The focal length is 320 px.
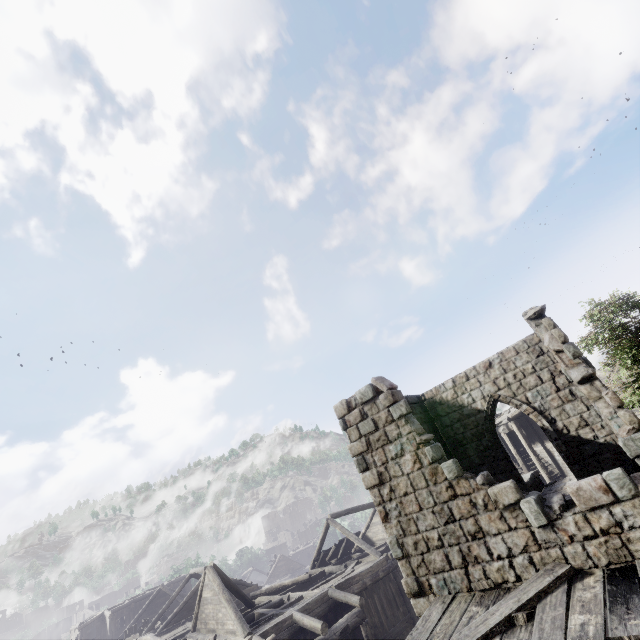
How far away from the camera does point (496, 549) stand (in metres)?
6.70

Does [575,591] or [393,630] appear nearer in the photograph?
[575,591]

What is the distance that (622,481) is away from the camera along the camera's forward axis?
564cm

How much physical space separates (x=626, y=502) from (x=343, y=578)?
61.0 ft

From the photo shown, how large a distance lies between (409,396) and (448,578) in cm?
646

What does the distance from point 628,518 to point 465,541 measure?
3.00 meters

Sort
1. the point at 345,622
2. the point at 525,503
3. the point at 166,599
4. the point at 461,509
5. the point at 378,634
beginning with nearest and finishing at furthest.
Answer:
the point at 525,503
the point at 461,509
the point at 345,622
the point at 378,634
the point at 166,599

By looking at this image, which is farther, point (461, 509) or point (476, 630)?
point (461, 509)

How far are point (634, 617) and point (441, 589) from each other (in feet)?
12.9

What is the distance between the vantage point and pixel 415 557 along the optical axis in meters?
7.71

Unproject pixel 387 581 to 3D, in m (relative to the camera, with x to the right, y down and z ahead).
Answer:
(4.04, 15.65, 19.16)

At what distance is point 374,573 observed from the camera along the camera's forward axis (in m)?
19.0

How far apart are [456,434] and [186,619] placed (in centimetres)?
2828

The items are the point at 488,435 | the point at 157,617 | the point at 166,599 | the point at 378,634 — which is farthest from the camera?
the point at 166,599

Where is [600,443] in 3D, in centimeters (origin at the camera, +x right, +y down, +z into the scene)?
(875, 385, 998)

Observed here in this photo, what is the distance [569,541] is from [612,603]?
1.33 metres

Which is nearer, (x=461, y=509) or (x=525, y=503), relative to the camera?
(x=525, y=503)

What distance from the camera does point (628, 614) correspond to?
4.37 m

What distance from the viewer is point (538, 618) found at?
5.01 metres

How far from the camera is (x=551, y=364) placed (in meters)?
11.1

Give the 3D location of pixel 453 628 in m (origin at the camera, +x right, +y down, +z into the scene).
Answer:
(2.44, 5.64, 5.85)

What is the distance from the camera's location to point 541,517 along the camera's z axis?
6.24 metres

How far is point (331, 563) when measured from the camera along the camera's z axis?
26.6 m
